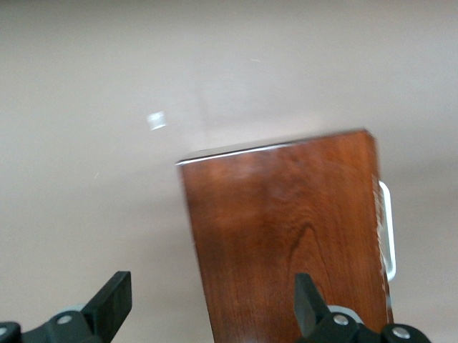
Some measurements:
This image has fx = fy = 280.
The gripper needs to line up with the box @ (285, 243); what side-to-side move does that take?

Maybe 0.085 meters right.

distance from camera to the box @ (285, 243)?

I'd estimate 0.379 meters.

